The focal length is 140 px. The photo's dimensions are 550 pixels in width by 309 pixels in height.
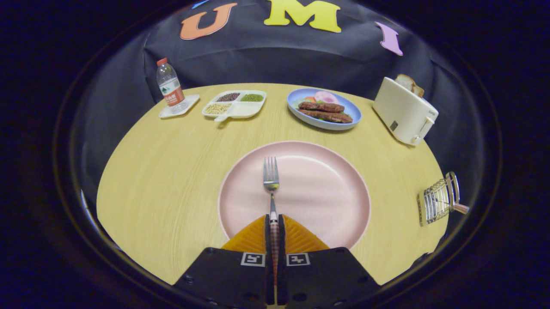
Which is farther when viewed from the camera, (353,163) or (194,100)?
(194,100)

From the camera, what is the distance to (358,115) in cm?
32.0

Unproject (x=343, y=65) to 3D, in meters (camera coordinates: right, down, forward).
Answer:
(0.302, -0.495, 0.446)

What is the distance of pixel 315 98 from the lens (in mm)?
378

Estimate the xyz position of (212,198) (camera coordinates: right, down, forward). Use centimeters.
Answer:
(-9.9, 7.0, 18.2)

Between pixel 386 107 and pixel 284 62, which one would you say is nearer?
pixel 386 107

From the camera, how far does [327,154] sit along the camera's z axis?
220 mm

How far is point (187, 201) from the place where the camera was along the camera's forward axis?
17.1cm

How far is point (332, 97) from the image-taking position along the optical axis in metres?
0.39

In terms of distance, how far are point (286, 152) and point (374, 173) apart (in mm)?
180

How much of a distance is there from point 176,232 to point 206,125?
0.27 meters

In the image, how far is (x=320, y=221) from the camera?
160 mm

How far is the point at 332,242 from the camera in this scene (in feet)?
0.44

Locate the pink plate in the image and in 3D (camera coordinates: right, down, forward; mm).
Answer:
(326,193), at (71, 61, 189)

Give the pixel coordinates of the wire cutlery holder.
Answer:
(438, 199)

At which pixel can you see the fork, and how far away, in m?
(271, 180), 0.191 m

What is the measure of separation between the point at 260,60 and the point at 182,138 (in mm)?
506

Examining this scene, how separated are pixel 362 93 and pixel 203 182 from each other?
0.80m

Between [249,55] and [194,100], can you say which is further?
[249,55]

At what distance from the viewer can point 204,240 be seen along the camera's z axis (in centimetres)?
13.3
